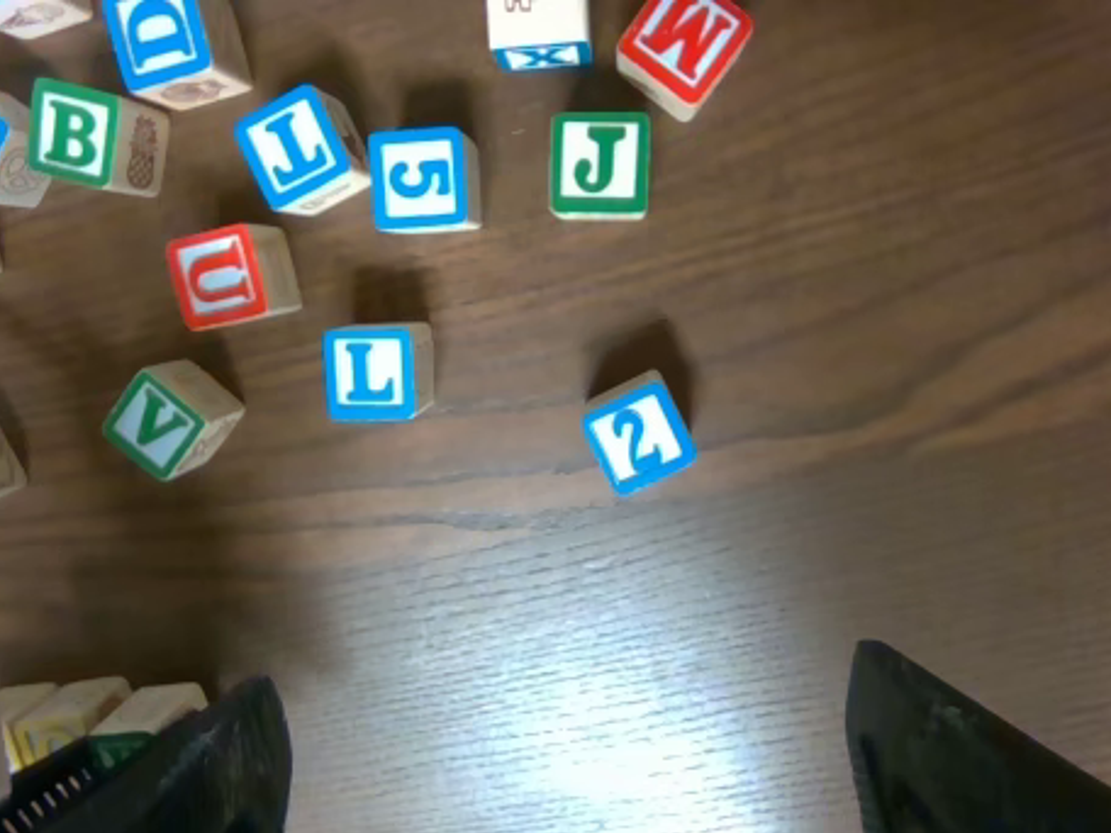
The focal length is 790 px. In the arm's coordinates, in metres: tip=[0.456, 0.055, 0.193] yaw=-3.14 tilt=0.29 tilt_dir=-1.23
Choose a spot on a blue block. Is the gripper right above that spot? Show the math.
Blue block: pixel (634, 427)
Spot straight below the gripper: (595, 463)
Offset right in the picture ~ 0.012 m
Offset up in the picture ~ 0.012 m
Picture right, in the arm's axes = (cos(yaw), sin(yaw)) = (cos(-3.14), sin(-3.14)) = (-1.000, -0.002)
Picture up, in the arm's axes = (-sin(yaw), cos(yaw)) = (0.002, -1.000)
Move = offset right * picture right + offset up * picture up = 0.012 * (-1.000, -0.002) + 0.012 * (0.002, -1.000) = (-0.012, -0.012) m
Goal = tip + move = (0.456, 0.055) + (-0.012, -0.012) = (0.444, 0.043) m
Length of the move = sqrt((-0.012)**2 + (-0.012)**2) = 0.017 m
Lined up (within 0.02 m)? 0.017 < 0.02, so yes
